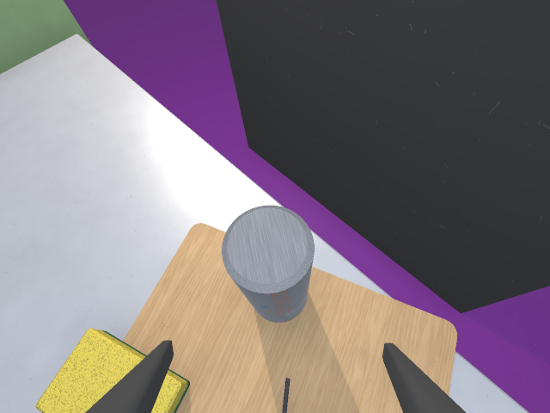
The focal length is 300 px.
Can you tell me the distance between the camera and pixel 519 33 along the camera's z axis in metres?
0.329

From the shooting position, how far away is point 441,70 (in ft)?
1.367

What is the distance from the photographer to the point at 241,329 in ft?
0.891

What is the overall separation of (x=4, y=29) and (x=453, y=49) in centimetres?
64.3

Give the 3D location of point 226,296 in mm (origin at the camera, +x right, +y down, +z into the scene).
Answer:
(-47, 86, 286)

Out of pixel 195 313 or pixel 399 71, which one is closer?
pixel 195 313

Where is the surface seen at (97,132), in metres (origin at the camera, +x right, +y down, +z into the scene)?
(-0.239, -0.099, 0.399)

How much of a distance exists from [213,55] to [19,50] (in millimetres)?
1060

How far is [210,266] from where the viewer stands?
30.1 centimetres

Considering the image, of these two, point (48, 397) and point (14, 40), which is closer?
point (48, 397)

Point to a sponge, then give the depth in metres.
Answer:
(100, 374), 0.239 metres

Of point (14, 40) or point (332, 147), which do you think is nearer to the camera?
point (14, 40)

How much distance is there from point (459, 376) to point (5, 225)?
485 millimetres

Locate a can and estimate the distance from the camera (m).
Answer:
(271,260), 0.161 m

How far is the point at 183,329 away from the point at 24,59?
1.712ft

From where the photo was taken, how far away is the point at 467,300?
755 millimetres

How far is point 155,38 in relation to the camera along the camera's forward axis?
1.510 meters

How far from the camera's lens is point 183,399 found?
0.249m

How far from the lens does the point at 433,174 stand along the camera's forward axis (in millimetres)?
555
